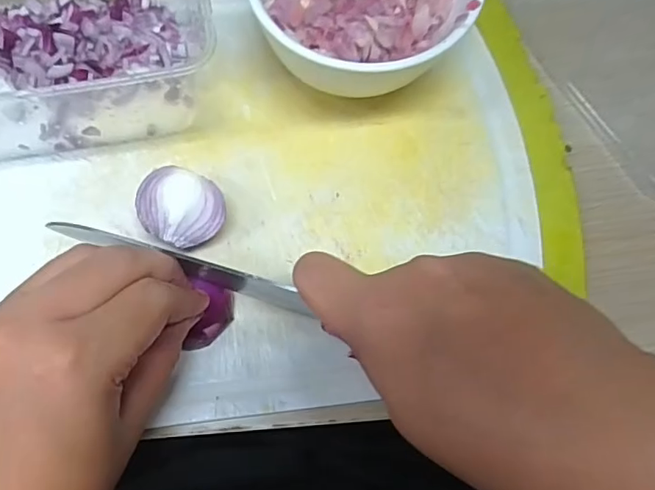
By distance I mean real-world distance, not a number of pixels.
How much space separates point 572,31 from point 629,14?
4.6 centimetres

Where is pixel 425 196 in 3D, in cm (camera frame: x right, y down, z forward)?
(5.3, -2.5, 30.1)

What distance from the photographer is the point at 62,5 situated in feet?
0.997

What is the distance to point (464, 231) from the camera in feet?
0.970

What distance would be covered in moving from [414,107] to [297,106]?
0.068m

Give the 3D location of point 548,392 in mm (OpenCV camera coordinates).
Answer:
(65, 44, 156)

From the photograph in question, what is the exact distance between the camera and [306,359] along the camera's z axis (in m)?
0.261

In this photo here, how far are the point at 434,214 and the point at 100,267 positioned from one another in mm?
181

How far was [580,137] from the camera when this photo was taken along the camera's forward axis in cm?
33.6

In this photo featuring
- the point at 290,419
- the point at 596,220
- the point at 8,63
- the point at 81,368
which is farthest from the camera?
the point at 596,220

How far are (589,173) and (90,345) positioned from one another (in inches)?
11.62

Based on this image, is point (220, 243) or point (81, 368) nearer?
point (81, 368)

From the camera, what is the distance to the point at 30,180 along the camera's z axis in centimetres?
27.8

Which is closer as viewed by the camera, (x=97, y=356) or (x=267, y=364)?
(x=97, y=356)

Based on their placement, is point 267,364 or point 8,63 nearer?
point 267,364

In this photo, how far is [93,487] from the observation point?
172 millimetres

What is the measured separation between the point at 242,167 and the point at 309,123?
1.85 inches

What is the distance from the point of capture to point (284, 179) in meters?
0.295

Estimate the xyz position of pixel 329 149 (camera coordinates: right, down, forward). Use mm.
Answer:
(0, -52, 305)

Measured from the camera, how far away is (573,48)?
356 millimetres

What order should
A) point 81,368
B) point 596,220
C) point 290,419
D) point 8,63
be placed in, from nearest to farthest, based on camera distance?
point 81,368, point 290,419, point 8,63, point 596,220

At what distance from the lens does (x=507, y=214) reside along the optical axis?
0.990 feet

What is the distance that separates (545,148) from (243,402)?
0.222 metres
